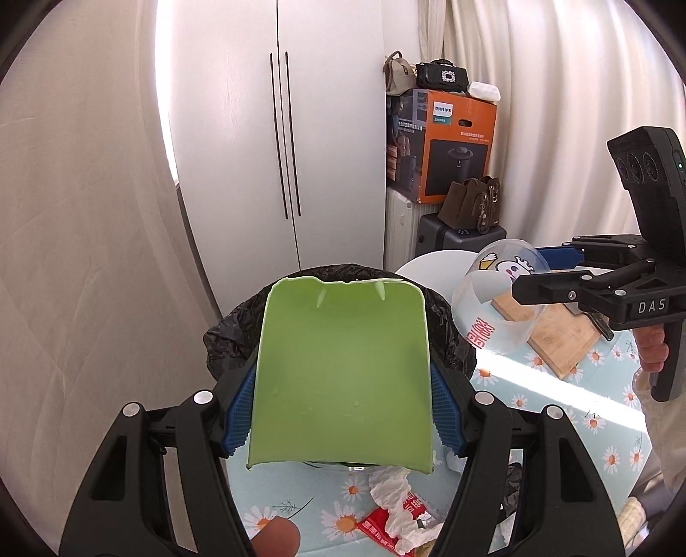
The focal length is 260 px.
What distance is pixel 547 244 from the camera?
89.6 cm

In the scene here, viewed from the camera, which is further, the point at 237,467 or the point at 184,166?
the point at 184,166

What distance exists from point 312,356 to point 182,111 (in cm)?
119.4

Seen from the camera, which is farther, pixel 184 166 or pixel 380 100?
pixel 380 100

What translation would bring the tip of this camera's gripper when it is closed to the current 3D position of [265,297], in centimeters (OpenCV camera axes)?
(-9.4, -1.2, 18.2)

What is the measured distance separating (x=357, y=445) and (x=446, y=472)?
31.1cm

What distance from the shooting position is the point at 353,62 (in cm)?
89.4

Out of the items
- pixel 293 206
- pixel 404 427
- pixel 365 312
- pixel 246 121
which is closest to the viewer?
pixel 404 427

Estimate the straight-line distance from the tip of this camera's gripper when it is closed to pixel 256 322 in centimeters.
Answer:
19.9

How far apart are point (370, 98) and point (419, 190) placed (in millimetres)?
502

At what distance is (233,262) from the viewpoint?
1.267 m

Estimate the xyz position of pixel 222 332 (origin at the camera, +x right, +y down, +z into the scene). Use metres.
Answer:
(-0.121, 0.054, 0.245)

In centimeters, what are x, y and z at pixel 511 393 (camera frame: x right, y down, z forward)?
(29.6, 20.1, 35.9)

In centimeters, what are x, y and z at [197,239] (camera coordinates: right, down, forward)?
(-69.5, -18.8, 112.9)

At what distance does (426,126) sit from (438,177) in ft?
0.827

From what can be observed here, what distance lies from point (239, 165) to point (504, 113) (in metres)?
1.271

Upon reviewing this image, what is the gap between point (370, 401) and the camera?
3.77 inches

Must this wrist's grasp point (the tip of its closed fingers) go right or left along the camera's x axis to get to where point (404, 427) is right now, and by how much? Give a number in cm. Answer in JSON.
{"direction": "right", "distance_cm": 2.4}

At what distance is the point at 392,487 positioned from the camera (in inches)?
9.39

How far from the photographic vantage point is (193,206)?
1036 millimetres

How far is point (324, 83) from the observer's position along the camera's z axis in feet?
3.027

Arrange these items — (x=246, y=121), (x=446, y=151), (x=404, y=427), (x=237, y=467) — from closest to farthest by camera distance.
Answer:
(x=404, y=427) → (x=237, y=467) → (x=246, y=121) → (x=446, y=151)

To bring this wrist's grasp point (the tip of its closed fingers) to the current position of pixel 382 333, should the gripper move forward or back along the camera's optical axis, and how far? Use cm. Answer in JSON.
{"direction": "back", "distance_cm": 2.2}

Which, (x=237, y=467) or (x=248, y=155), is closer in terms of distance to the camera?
(x=237, y=467)

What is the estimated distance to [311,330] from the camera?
4.19 inches

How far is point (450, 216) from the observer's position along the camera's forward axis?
1067mm

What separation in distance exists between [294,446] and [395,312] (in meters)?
0.070
